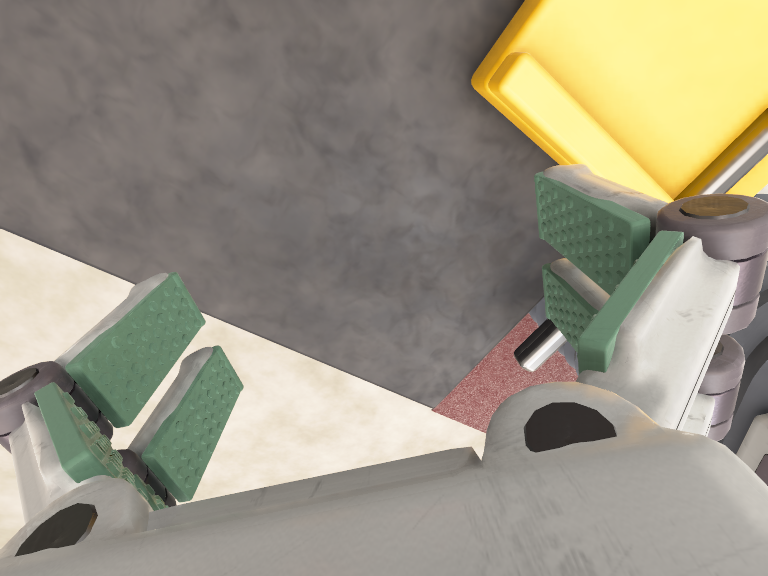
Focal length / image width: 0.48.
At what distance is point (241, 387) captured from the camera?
143 millimetres

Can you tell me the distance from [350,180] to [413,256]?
106 millimetres

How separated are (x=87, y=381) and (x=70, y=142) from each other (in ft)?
1.100

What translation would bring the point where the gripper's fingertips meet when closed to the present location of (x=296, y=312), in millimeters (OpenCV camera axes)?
(-93, 26, 305)

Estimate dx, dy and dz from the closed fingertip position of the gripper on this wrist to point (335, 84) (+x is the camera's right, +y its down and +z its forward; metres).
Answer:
(-0.036, -0.172, 0.195)

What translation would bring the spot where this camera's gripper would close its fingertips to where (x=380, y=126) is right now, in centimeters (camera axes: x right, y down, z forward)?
(0.2, -14.6, 21.6)

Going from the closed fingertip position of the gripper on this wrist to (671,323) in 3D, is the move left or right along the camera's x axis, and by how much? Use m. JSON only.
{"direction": "right", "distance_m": 0.044}

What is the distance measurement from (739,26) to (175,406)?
45.2 cm

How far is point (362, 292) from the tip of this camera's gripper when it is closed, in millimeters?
303

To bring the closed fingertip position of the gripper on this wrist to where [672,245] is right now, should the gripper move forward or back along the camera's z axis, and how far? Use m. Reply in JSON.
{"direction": "back", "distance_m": 0.067}

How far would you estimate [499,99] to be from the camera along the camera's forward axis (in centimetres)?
30.8

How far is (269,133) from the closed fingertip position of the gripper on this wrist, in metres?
0.265

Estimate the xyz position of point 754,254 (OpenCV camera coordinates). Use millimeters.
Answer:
(60, -5, 62)

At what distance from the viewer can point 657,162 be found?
34.9 centimetres

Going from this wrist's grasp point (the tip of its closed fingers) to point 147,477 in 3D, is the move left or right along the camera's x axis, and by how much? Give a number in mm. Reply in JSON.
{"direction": "left", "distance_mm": 55}

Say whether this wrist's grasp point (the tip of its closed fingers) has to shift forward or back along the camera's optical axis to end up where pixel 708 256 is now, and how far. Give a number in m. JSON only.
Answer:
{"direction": "back", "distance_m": 0.065}

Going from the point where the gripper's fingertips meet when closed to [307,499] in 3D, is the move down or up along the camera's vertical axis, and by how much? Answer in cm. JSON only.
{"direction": "down", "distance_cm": 1.9}

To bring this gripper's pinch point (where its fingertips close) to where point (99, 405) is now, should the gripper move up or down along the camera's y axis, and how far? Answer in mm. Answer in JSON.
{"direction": "down", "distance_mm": 25}

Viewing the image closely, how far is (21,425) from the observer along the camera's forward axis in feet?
0.249

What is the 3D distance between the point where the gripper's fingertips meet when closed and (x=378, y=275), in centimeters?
29.5
